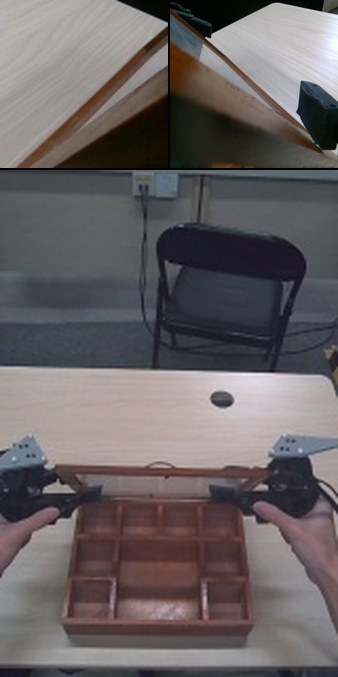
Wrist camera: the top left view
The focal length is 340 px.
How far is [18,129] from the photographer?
29.4 centimetres

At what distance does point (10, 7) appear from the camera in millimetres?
476

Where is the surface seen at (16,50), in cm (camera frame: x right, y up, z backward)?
(-7.9, 3.8, -39.4)

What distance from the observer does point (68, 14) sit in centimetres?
50.6

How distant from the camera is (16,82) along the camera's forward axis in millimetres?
346

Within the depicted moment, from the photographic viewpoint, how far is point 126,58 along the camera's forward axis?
0.449 metres

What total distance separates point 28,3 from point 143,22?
17.5 centimetres

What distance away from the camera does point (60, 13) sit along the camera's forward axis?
0.502m

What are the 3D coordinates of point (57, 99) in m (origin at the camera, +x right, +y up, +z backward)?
(-0.027, -0.016, -0.344)

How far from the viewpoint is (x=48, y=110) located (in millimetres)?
326

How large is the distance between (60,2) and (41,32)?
0.354ft

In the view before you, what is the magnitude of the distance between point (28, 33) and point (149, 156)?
1.297 ft

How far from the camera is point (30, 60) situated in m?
0.387

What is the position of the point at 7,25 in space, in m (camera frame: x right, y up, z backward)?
(-0.098, 0.074, -0.435)

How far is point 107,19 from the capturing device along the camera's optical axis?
0.527m
